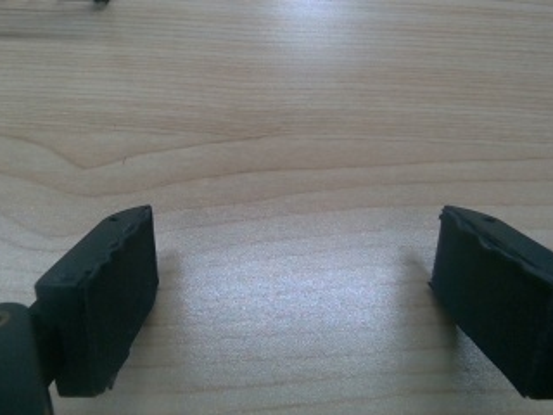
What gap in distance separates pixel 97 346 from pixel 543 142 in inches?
6.25

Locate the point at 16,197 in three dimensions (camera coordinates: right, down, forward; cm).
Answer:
(-8.8, -0.3, 12.4)

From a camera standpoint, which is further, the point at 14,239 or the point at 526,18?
the point at 526,18

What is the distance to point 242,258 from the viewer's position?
0.116 metres

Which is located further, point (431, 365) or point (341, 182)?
point (341, 182)

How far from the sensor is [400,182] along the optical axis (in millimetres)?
131

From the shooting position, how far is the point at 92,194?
0.411 ft

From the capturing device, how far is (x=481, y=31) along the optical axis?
0.567ft

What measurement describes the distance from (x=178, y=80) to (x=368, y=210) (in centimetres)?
9.3

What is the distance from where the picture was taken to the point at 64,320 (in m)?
0.061

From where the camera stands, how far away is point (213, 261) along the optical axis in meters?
0.115

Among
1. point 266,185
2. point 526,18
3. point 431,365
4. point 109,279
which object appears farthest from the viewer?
point 526,18

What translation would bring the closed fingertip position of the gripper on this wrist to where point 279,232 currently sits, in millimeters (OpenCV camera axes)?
(-4, 2, 8)

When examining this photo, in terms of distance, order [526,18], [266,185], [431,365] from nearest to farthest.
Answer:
1. [431,365]
2. [266,185]
3. [526,18]

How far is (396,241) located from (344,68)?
80mm

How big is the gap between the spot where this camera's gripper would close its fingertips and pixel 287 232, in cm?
0.8

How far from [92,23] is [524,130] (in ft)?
0.622

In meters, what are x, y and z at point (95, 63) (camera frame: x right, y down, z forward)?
(-0.077, -0.062, 0.157)

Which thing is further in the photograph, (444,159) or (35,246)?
(444,159)

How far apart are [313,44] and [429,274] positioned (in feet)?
0.360

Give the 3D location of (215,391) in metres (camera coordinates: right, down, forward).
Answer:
(-0.016, 0.048, 0.097)

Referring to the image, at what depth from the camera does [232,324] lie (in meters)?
0.106

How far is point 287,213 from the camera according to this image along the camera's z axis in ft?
0.407

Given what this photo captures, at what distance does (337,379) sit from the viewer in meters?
0.100

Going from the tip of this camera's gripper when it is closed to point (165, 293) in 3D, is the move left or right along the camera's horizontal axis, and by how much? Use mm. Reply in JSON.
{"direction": "left", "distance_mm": 38}

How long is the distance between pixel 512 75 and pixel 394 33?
0.171ft

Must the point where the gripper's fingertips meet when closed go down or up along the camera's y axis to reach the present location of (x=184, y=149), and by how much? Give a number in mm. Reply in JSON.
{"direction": "up", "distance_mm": 27}
